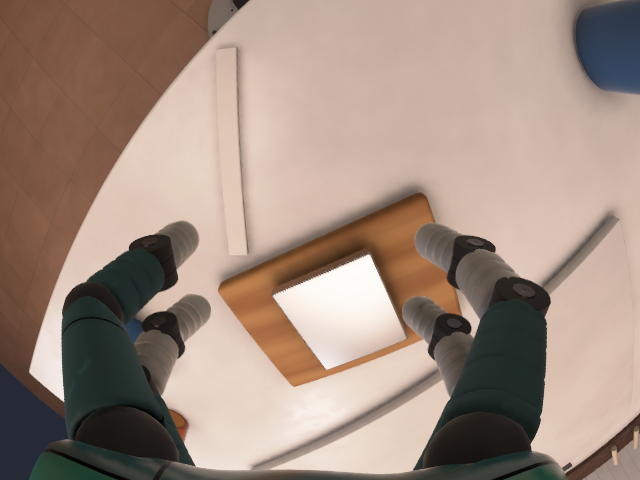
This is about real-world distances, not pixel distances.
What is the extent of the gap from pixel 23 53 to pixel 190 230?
1.813 metres

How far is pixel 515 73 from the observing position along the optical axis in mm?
244

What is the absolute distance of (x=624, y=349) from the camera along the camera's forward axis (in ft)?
1.335

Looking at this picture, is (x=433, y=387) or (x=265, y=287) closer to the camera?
(x=265, y=287)

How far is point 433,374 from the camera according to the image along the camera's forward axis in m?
0.399

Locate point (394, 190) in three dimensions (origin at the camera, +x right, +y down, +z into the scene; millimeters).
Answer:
(71, -47, 293)

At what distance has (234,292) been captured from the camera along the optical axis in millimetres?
310

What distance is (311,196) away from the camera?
29.3 centimetres

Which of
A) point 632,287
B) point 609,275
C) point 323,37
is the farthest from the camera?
point 632,287

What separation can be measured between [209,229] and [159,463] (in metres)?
0.289

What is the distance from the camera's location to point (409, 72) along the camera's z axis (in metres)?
0.248

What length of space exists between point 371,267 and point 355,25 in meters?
0.219

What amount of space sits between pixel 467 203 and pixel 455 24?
181 millimetres

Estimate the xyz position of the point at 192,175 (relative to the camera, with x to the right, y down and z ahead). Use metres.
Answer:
(-0.122, -0.062, 0.280)

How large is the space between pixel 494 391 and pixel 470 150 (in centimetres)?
28.6

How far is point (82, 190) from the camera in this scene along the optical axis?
1.147 metres

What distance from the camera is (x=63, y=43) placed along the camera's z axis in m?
0.866

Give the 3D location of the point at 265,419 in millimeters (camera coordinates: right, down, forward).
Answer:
(-85, 279, 429)

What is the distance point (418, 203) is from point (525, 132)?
0.150 metres

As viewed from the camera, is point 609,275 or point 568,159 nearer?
point 568,159

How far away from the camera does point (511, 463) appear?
0.028m

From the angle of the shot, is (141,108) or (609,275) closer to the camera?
(609,275)

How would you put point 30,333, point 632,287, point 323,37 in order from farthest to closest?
point 30,333 → point 632,287 → point 323,37
